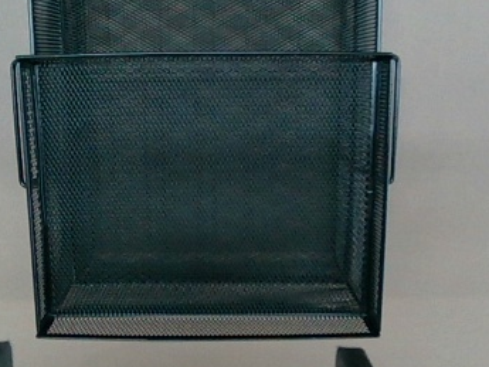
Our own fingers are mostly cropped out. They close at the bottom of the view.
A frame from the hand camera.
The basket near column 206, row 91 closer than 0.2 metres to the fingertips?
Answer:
no
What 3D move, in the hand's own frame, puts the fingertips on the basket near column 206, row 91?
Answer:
right: 0.006 metres; up: 0.081 metres; forward: 0.358 metres
